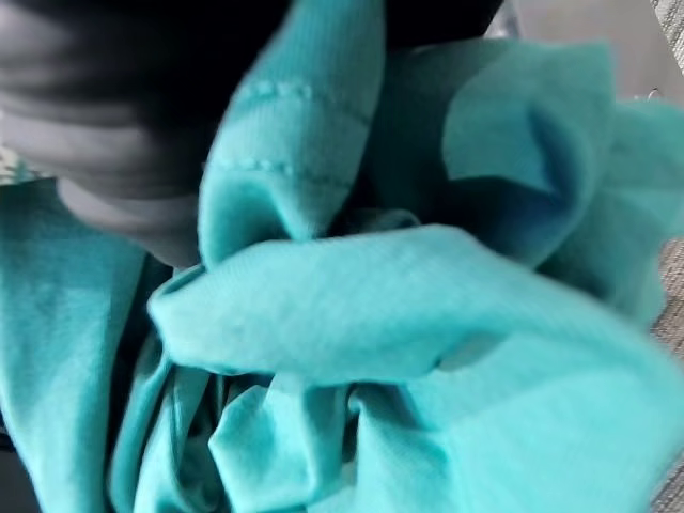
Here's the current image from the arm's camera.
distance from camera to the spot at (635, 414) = 5.6 centimeters
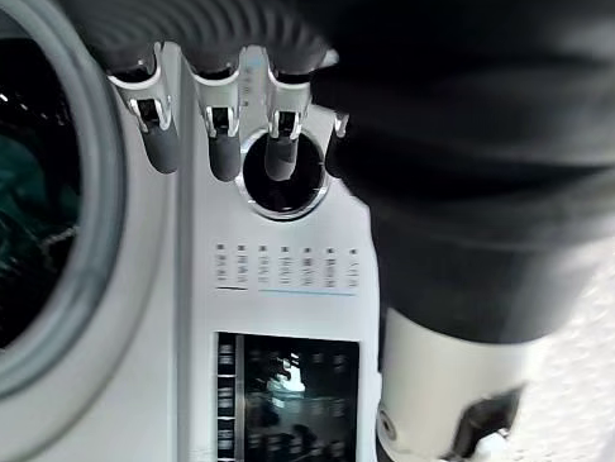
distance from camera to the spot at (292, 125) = 15.1 centimeters
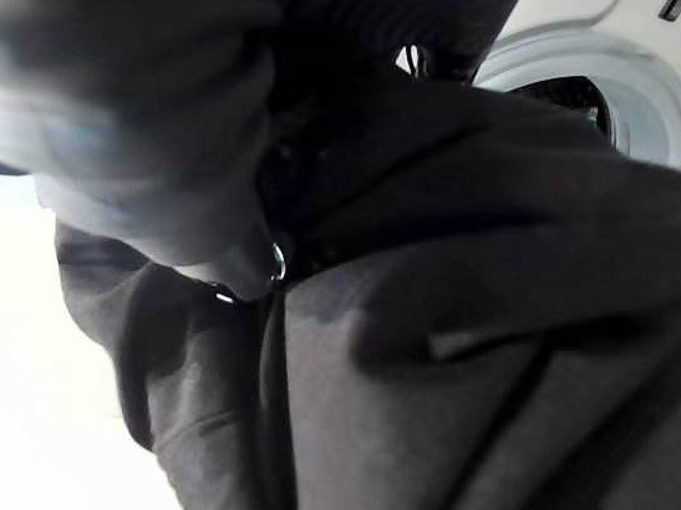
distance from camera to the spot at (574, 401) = 6.3 centimeters
